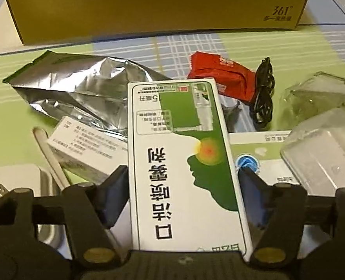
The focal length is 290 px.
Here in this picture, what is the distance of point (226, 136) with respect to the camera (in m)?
0.153

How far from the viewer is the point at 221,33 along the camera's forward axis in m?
0.323

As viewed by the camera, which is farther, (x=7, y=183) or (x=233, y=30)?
(x=233, y=30)

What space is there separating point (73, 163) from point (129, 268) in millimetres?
151

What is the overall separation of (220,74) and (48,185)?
0.175m

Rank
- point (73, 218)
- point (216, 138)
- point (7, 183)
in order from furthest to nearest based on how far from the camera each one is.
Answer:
point (7, 183) → point (216, 138) → point (73, 218)

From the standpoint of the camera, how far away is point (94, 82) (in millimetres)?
220

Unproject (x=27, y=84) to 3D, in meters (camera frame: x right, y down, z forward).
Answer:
(-0.118, -0.042, 0.214)

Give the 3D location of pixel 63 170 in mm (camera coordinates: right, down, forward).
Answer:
(-87, 26, 225)

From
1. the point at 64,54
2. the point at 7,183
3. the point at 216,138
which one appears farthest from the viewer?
the point at 64,54

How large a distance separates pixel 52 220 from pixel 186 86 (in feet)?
0.363

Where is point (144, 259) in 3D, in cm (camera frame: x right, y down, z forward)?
(-0.7, 2.8, 6.4)

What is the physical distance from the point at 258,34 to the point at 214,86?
19.7 centimetres

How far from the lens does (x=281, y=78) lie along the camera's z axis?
28.9cm

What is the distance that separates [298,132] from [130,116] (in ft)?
0.403

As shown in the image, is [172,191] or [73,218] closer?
[73,218]

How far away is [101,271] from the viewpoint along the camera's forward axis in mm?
61

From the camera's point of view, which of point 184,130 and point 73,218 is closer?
point 73,218

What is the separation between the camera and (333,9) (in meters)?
0.371

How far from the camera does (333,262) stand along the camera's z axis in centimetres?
5.5

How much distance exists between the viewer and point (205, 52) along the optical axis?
0.277 meters

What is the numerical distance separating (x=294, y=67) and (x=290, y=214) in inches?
10.31

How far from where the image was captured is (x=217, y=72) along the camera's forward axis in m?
0.260
